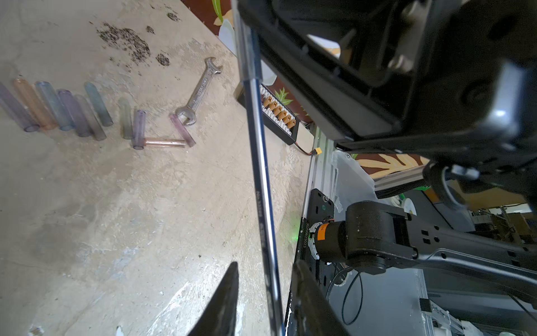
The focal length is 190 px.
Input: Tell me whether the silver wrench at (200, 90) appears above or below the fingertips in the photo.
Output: above
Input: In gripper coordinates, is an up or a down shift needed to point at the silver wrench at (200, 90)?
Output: up
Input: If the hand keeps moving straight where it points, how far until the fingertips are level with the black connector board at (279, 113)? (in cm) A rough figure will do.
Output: 33cm
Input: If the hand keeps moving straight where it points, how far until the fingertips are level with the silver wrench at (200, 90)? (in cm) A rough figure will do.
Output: 26cm
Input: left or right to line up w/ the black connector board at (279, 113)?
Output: right
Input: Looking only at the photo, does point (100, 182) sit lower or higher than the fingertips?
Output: higher
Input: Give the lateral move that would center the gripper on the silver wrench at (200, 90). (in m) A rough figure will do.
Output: 0.11m to the left
